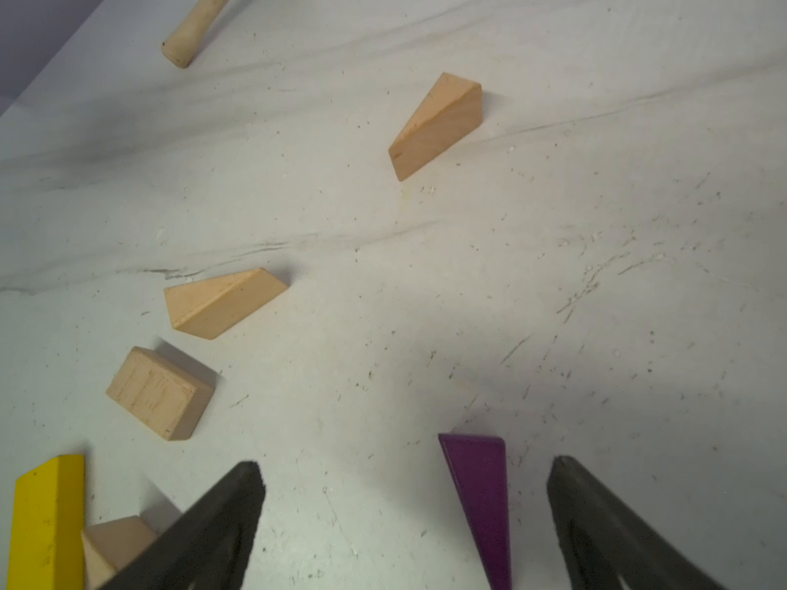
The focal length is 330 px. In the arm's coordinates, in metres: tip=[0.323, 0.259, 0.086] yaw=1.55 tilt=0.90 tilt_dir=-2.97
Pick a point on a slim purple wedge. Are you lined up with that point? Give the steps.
Slim purple wedge: pixel (480, 489)
Spot straight below the gripper: (437, 466)
Gap right in the picture ≈ 0.020 m
Gap up in the picture ≈ -0.007 m
Picture right, in the arm's axes = (cos(yaw), sin(yaw)) = (cos(1.55), sin(1.55)) = (0.021, 1.000)
Picture up, in the arm's axes = (-sin(yaw), cos(yaw)) = (-1.000, 0.021)
Move = gap right × picture right + gap up × picture up = 0.020 × (0.021, 1.000) + (-0.007) × (-1.000, 0.021) = (0.007, 0.020) m
Target = tip + move = (0.323, 0.259) + (0.007, 0.020) = (0.330, 0.279) m
Distance to move = √(0.007² + 0.020²) = 0.021 m
Lined up (within 0.02 m)? 0.021 ≥ 0.02, so no
